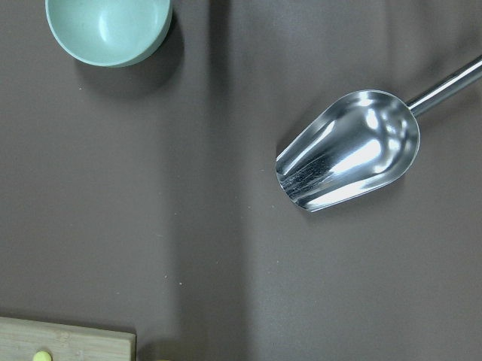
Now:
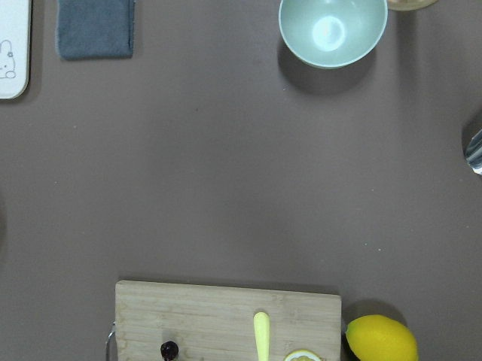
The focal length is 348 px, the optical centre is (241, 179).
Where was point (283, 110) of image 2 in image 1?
[78, 113]
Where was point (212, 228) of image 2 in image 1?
out of view
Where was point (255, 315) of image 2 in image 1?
[36, 354]
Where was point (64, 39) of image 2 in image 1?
out of view
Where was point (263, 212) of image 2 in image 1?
[55, 233]
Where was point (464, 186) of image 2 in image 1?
[277, 213]
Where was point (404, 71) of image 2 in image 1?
[215, 71]
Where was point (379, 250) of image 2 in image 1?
[181, 283]
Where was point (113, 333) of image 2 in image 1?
out of view
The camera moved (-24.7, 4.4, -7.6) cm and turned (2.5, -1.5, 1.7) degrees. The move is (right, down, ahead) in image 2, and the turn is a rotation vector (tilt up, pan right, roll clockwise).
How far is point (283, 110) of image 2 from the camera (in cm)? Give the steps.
In image 1: (78, 113)
Lens distortion: small
Without the rotation = (78, 113) rotated by (-2.5, 1.5, -1.7) degrees = (88, 134)
Parallax in x = 88 - 283 = -195 px
Pixels from centre = 88 - 241 = -153 px
Depth = (focal length * move right - pixels from centre * move ahead) / parallax = (348 * (-24.7) - (-153) * (-7.6)) / (-195) = (-8595.6 - 1162.8) / (-195) = -9758.4 / (-195) = 50.0 cm
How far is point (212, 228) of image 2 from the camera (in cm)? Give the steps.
In image 1: out of view, so can't triangulate
Estimated depth ~ 51.7 cm
